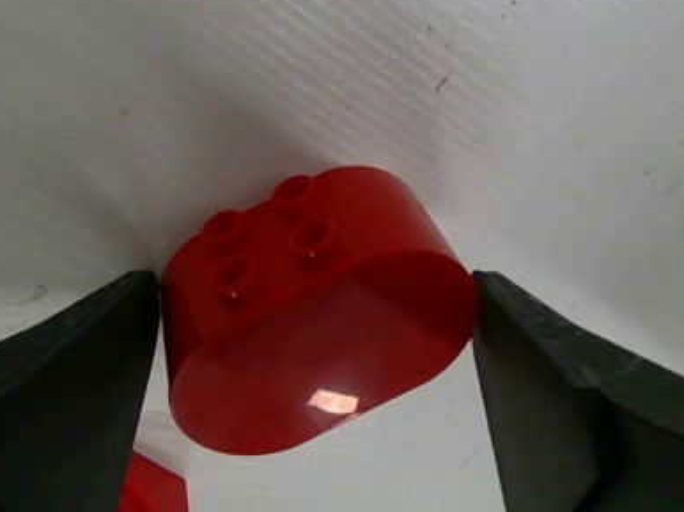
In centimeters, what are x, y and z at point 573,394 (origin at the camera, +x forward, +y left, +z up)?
(8.7, -2.9, -1.7)

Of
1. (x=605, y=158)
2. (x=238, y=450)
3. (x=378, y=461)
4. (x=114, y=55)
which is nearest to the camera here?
(x=114, y=55)

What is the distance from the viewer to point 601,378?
88mm

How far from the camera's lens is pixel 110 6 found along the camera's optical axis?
0.377 ft

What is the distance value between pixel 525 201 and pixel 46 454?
11.6 centimetres

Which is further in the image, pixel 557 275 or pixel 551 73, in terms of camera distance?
pixel 557 275

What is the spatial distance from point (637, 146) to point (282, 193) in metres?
0.09

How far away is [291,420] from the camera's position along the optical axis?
140mm

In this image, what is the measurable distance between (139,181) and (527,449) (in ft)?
0.28

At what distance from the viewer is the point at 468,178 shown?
15.7 cm

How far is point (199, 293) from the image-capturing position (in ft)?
0.43

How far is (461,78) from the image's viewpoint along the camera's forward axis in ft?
0.46

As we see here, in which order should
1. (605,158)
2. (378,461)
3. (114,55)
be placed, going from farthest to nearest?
(378,461) → (605,158) → (114,55)

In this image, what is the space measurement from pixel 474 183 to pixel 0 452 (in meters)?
0.11

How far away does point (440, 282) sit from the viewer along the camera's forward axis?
0.421 feet

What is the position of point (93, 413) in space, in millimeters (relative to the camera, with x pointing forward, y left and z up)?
(115, 41, -26)

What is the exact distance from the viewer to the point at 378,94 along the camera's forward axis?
138 millimetres

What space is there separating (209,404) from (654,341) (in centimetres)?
14.4

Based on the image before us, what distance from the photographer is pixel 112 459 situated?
0.407 ft

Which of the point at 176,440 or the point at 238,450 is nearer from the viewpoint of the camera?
the point at 238,450

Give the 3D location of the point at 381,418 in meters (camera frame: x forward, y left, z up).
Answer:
(0.198, -0.011, -0.045)

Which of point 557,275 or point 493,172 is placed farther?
point 557,275

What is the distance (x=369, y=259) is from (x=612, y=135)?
0.250ft
